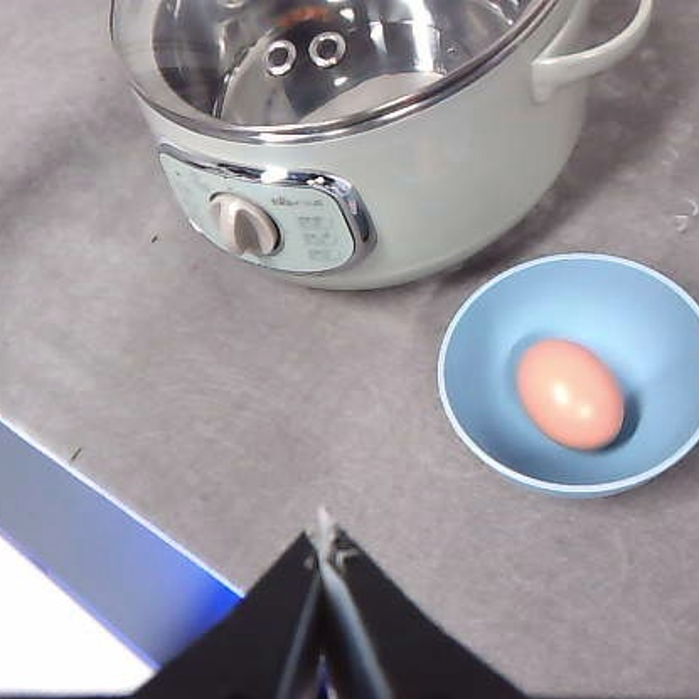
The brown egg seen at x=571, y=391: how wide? 5.9 centimeters
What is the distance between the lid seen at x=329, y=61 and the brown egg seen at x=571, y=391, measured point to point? 28.3 centimeters
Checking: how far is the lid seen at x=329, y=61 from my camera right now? 49.8 centimeters
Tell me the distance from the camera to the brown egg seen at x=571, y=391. 35.7 centimeters
